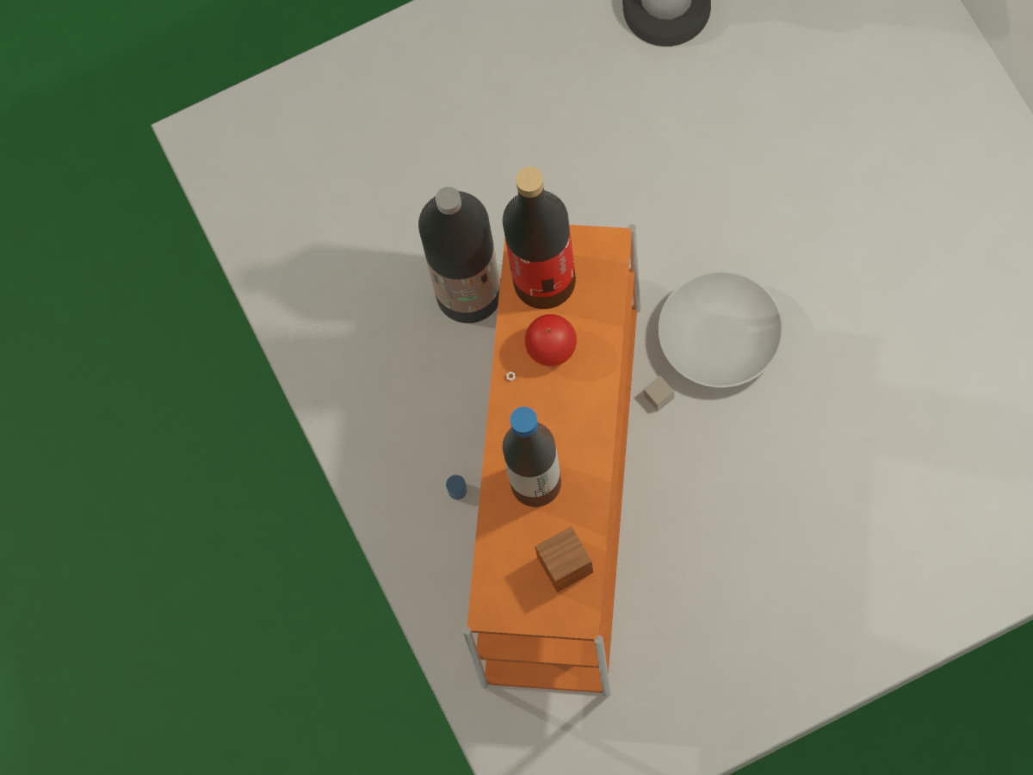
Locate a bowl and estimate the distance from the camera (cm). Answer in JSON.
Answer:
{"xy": [720, 329], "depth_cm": 353.4}

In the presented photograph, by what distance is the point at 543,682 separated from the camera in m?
3.387

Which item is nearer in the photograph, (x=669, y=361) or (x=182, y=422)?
(x=669, y=361)

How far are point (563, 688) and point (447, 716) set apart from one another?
0.149 m

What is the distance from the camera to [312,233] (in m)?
3.622

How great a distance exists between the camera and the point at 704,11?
365.5cm

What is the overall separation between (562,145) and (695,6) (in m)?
0.261

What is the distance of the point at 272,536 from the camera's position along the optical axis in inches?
165.24

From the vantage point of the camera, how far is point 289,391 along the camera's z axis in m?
3.549

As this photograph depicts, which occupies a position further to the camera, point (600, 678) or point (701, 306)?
point (701, 306)

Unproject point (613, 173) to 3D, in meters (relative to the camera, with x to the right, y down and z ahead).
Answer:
(0.129, -0.285, 3.622)

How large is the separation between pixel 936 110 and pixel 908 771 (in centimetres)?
101.3

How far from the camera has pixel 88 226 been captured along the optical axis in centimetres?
439.2

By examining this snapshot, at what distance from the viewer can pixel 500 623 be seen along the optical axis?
3145mm

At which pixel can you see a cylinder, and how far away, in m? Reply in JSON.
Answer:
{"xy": [456, 486], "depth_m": 3.460}

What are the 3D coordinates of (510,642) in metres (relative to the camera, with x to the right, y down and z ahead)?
(-0.007, 0.307, 3.272)

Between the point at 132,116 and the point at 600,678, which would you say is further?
the point at 132,116

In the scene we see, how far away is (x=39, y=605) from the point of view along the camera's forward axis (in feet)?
13.728

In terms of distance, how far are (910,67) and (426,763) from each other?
4.143 ft
